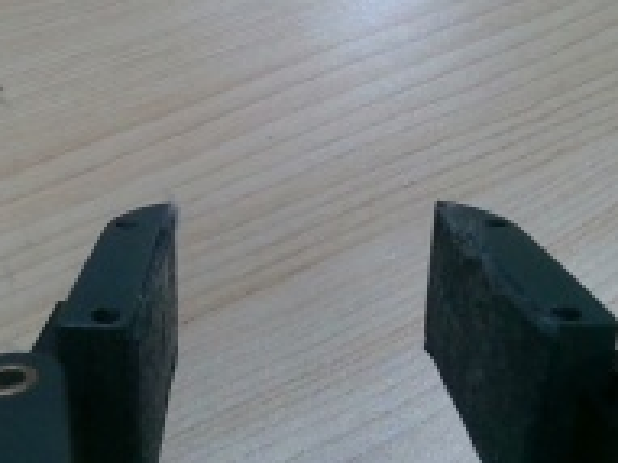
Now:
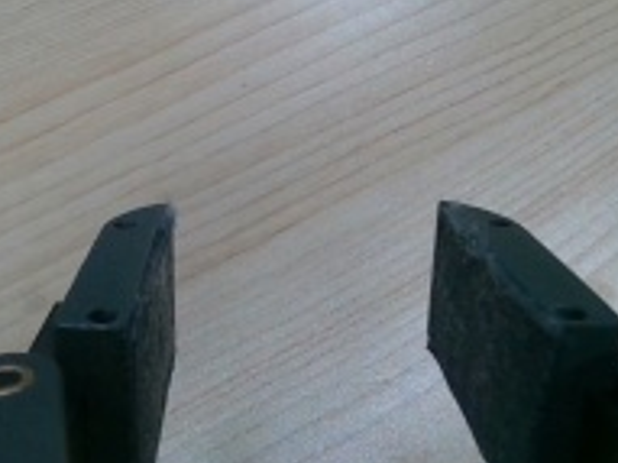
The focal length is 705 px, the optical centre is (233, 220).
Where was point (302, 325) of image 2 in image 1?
[313, 357]
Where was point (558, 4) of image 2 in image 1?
[560, 78]
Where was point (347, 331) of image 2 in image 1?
[354, 365]
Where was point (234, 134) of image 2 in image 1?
[259, 181]
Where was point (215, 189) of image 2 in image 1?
[239, 230]
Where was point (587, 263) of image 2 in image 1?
hidden
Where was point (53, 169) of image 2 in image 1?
[93, 205]
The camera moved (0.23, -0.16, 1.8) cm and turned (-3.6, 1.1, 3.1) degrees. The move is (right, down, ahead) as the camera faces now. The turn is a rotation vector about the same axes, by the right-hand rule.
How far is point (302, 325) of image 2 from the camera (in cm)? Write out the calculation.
Match in image 1: (313, 357)
Lens distortion: small
With the camera's turn undone = (313, 357) rotated by (3.6, -1.1, -3.1) degrees = (305, 307)
Parallax in y = 307 - 325 = -18 px
Pixels from centre = 307 - 220 = 87 px
Depth = (focal length * move down - pixels from centre * move ahead) / parallax = (705 * (-0.16) - 87 * 1.8) / (-18) = (-112.8 - 156.6) / (-18) = -269.4 / (-18) = 15.0 cm
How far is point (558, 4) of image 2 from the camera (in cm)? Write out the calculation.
Match in image 1: (560, 78)
Lens distortion: small
With the camera's turn undone = (560, 78) rotated by (3.6, -1.1, -3.1) degrees = (539, 15)
Parallax in x = 539 - 558 = -19 px
Pixels from centre = 539 - 233 = 306 px
Depth = (focal length * move right - pixels from centre * move ahead) / parallax = (705 * 0.23 - 306 * 1.8) / (-19) = (162.15 - 550.8) / (-19) = -388.65 / (-19) = 20.5 cm
